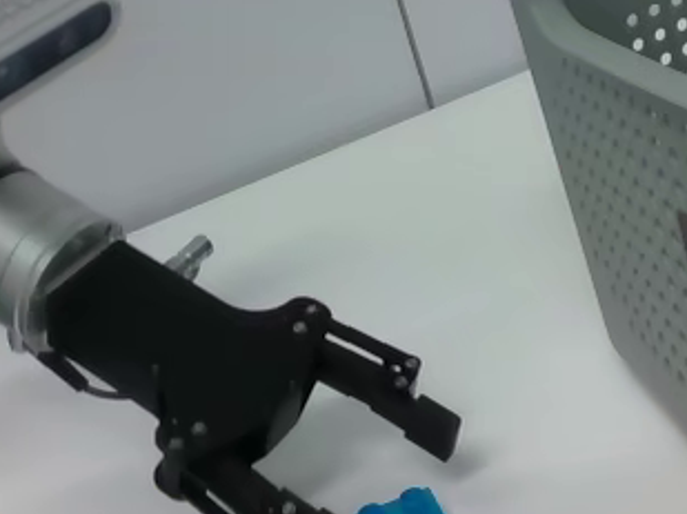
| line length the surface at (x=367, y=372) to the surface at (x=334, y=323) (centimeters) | 2.2 |
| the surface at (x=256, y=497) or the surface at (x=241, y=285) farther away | surface at (x=241, y=285) |
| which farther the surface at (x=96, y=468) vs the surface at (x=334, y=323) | surface at (x=96, y=468) |
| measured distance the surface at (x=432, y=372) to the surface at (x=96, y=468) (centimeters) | 15.5 |
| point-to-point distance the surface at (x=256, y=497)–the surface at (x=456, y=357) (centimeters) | 16.4 |
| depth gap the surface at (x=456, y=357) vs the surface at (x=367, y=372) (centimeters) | 8.9 |
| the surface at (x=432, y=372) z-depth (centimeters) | 58.6 |
